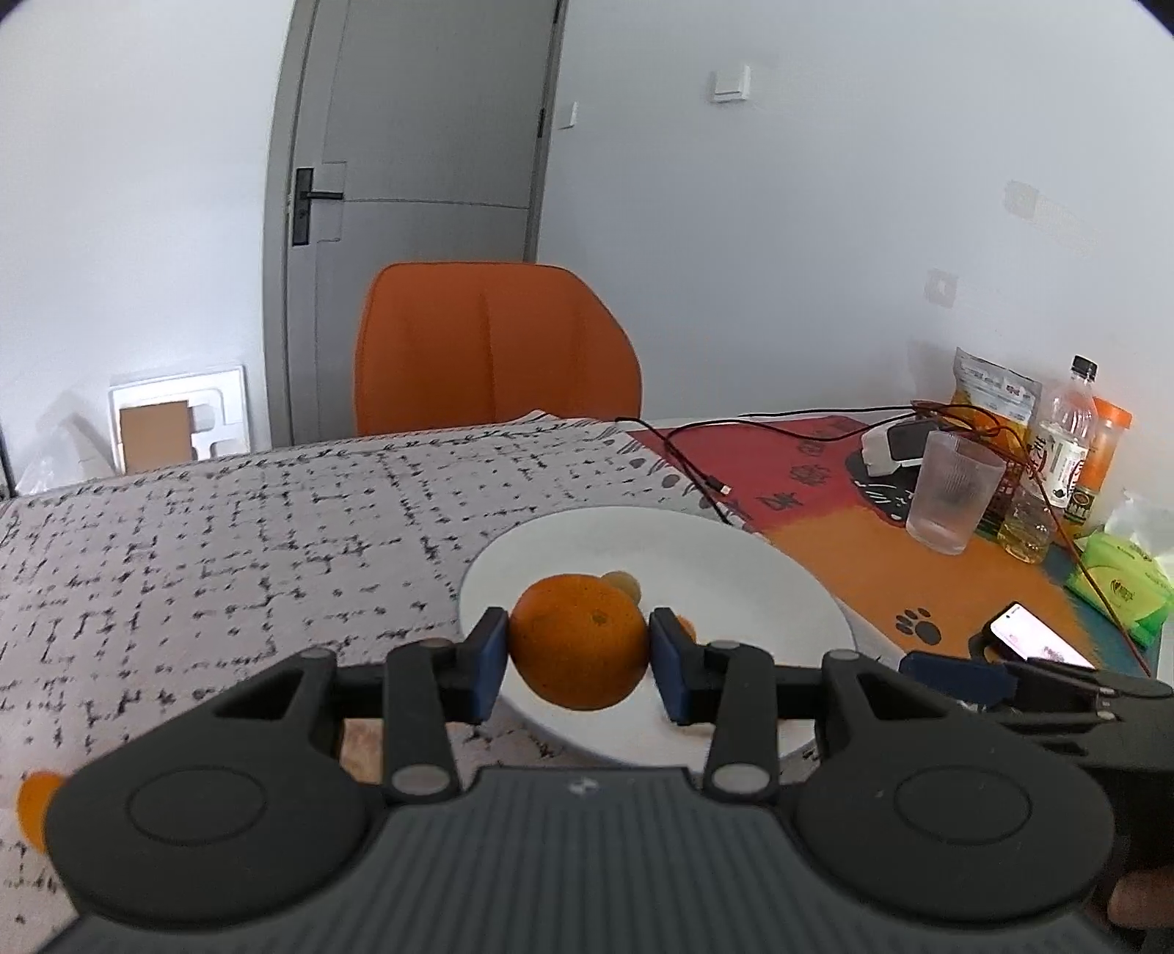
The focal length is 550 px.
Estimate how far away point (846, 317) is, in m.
0.823
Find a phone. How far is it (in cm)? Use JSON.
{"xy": [1012, 627], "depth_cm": 31.5}
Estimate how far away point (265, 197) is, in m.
1.192
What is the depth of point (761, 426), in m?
0.699
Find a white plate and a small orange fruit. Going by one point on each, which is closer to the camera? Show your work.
White plate: pixel (723, 577), depth ≈ 32.9 cm
Small orange fruit: pixel (577, 630), depth ≈ 12.9 cm
Depths: 12.9 < 32.9
Closer to the camera: small orange fruit
